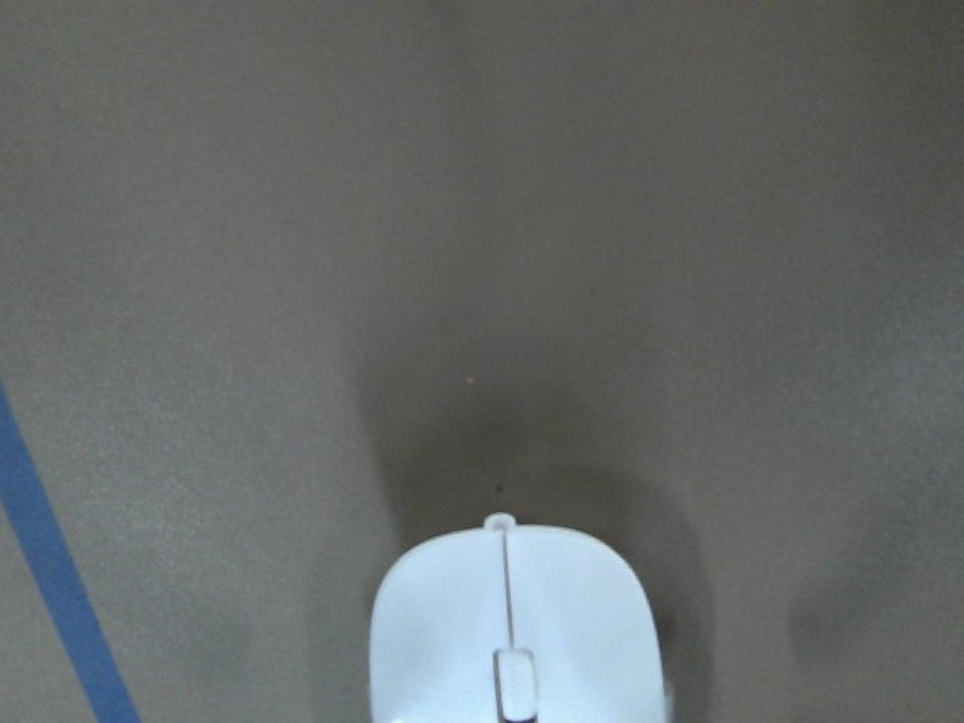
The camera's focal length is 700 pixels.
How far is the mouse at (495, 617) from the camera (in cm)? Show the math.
Physical size ≈ 4.8 cm
Edges: (372, 617), (651, 617)
Apparent size = 651 - 372 = 279 px
Distance = focal length × physical size / apparent size = 700 × 4.8 / 279 = 12.0 cm
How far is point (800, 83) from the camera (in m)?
0.122
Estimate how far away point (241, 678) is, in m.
0.160
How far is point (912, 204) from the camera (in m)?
0.129
